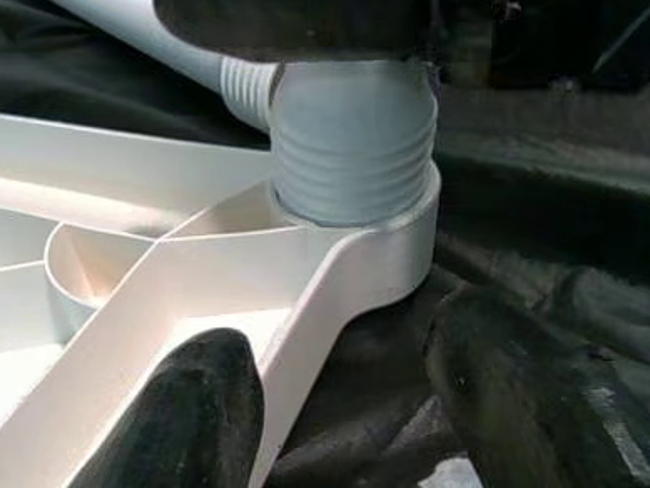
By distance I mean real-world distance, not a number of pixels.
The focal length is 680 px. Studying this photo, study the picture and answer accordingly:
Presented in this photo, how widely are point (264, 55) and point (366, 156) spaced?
3.8 centimetres

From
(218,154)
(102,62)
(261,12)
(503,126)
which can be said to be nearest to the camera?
(261,12)

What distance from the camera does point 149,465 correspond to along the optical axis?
0.207 ft

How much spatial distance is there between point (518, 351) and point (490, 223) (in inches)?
6.13

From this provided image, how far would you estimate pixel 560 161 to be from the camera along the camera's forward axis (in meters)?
0.241

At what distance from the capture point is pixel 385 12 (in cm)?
13.1

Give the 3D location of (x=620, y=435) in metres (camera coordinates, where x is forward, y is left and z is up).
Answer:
(0.063, -0.028, -0.018)

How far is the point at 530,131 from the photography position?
26.3cm

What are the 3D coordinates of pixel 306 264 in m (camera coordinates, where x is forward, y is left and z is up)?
(0.185, 0.005, -0.006)

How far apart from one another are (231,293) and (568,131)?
6.00 inches

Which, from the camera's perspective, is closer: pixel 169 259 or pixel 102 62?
pixel 169 259

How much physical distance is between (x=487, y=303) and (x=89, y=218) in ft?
0.621

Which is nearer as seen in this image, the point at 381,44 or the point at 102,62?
the point at 381,44

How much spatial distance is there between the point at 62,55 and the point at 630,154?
0.912 feet

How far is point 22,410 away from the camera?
14.1 centimetres

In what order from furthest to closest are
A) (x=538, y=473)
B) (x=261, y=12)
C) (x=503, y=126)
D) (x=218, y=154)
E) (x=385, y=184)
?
(x=503, y=126), (x=218, y=154), (x=385, y=184), (x=261, y=12), (x=538, y=473)

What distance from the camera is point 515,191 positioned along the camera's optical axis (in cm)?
23.3

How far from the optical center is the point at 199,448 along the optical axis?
6.7 cm

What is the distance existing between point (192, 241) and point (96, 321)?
0.034 meters

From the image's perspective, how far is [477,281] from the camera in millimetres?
211

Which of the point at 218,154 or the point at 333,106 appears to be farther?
the point at 218,154

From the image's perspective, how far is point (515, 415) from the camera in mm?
73

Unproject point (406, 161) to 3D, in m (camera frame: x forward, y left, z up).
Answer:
(0.177, -0.021, 0.021)
